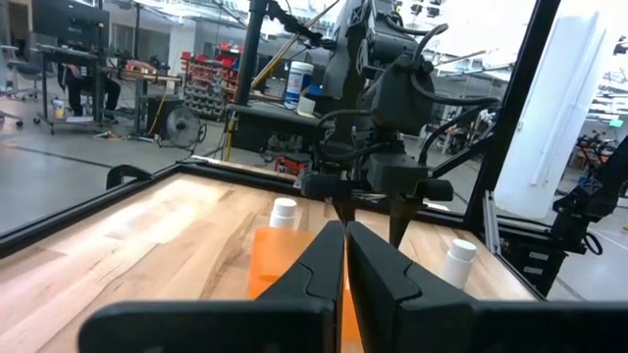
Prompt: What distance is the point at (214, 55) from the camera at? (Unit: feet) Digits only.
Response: 13.5

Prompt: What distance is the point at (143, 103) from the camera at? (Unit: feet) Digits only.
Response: 12.3

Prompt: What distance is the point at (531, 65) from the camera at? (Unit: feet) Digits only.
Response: 2.2

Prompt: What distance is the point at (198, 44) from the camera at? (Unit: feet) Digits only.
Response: 13.4

